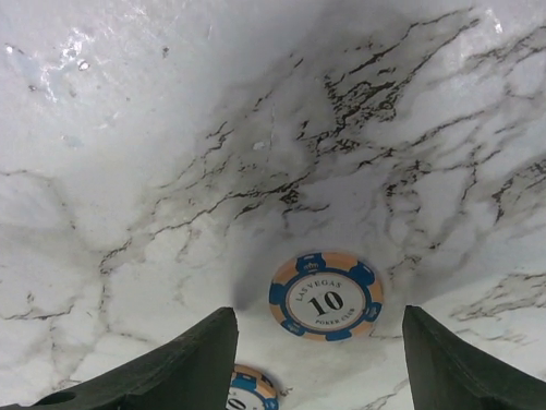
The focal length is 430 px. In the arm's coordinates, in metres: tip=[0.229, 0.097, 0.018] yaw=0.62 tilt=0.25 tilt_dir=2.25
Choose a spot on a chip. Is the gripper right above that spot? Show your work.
Chip: pixel (326, 296)
Going straight down, the gripper lands at: (320, 303)
Gap right in the image ≈ 0.002 m
Gap up in the image ≈ 0.004 m
Image right, in the arm's axes = (cos(yaw), sin(yaw)) = (cos(0.62), sin(0.62)) = (0.814, 0.581)
Image up, in the arm's axes = (-sin(yaw), cos(yaw)) = (-0.581, 0.814)
Move = gap right * image right + gap up * image up = 0.002 * (0.814, 0.581) + 0.004 * (-0.581, 0.814) = (-0.001, 0.004) m
Goal = tip + move = (0.229, 0.097) + (-0.001, 0.004) = (0.228, 0.101) m
Length of the move = sqrt((-0.001)^2 + 0.004^2) = 0.004 m
Lined up (within 0.02 m)? 0.004 < 0.02, so yes
